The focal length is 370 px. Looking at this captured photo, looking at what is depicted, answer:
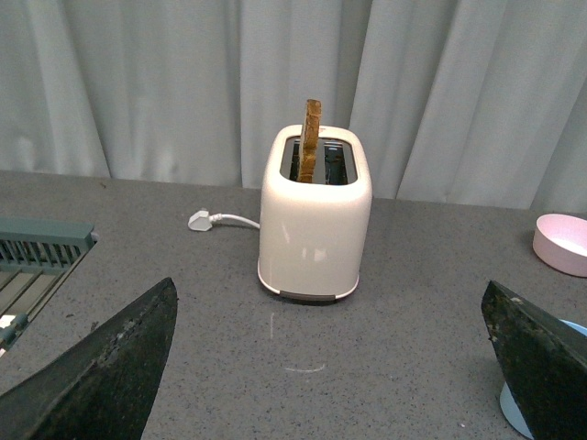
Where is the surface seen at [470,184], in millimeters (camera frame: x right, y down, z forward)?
(346, -80, 709)

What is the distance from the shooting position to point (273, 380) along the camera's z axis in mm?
390

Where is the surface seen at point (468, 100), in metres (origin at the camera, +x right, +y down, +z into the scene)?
(0.292, -0.209, 0.606)

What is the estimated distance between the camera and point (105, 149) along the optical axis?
0.73 metres

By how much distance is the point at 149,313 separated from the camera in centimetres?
8.2

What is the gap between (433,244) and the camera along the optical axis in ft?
2.01

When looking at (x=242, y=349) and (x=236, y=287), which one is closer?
(x=242, y=349)

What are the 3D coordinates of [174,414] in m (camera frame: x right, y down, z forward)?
(-0.115, 0.185, 0.355)

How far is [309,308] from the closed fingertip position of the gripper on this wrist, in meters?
0.39

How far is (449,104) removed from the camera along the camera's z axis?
2.006ft

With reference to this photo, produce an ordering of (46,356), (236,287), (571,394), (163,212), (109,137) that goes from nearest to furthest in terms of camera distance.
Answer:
(571,394), (46,356), (236,287), (163,212), (109,137)

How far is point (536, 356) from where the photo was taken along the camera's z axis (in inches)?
3.14

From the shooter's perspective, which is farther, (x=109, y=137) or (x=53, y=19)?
(x=109, y=137)

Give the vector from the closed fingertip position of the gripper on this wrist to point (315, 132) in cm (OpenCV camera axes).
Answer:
(1.4, -12.1, 30.1)

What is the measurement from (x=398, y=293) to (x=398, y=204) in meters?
0.25

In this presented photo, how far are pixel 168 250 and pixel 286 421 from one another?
0.32 meters

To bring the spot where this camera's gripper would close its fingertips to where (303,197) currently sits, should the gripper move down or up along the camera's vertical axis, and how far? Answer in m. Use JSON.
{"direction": "up", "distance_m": 0.049}

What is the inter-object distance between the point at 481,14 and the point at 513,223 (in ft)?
1.21

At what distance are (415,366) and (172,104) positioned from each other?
1.909ft

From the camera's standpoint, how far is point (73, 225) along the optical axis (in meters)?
0.60

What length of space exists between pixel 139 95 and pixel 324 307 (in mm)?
507

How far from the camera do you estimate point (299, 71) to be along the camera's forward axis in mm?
610

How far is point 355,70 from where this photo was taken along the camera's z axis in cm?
61.7

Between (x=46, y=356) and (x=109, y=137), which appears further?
(x=109, y=137)

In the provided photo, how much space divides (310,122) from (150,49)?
0.39 meters

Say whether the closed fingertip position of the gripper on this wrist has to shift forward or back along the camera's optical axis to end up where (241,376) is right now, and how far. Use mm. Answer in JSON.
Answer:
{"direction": "forward", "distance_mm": 291}

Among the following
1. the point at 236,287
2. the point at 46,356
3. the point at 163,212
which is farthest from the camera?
the point at 163,212
